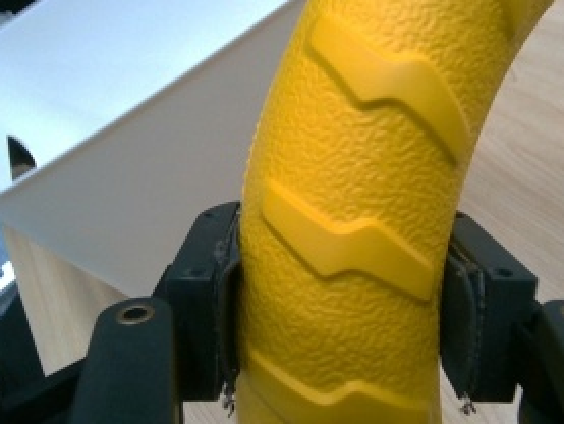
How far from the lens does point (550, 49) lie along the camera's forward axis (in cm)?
30.9

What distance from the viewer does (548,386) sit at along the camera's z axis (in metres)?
0.065

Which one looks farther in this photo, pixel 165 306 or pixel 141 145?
pixel 141 145

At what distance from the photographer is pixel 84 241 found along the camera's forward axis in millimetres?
229

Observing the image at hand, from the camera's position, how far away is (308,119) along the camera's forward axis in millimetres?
68

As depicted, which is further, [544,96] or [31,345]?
[31,345]

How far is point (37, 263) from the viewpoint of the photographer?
39.5 cm

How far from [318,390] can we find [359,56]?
0.051 meters

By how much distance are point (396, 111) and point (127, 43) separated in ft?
1.096

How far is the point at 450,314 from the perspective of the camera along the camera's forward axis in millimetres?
78

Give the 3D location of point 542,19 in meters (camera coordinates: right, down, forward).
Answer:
(0.197, -0.145, 0.326)

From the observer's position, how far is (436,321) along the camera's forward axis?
7.6 cm

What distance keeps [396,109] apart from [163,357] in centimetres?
4.8

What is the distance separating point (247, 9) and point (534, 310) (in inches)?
14.00

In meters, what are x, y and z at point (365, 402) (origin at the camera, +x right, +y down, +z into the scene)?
(0.013, 0.030, 0.069)

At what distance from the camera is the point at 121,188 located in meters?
0.215

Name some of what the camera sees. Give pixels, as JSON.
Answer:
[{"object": "ring", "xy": [351, 221]}]

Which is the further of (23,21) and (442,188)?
(23,21)
